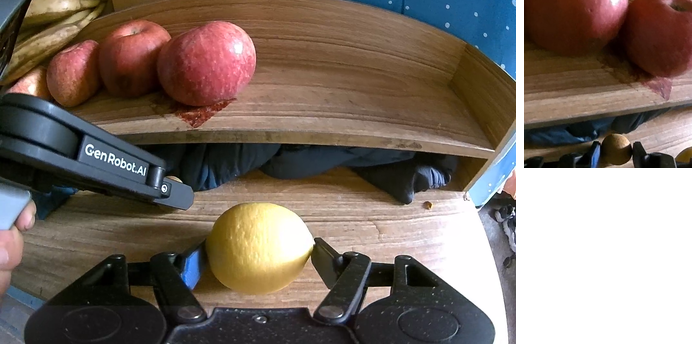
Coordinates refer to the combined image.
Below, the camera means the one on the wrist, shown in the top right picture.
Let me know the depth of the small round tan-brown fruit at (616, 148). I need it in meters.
0.130 meters
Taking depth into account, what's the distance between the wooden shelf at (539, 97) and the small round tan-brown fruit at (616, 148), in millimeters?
67 millimeters
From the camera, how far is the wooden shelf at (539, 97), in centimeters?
10.0 centimeters
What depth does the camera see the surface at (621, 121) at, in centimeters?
15.8 centimeters
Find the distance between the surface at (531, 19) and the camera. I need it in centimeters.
9.2 centimeters
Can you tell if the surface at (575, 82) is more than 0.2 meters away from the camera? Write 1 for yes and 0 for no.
0
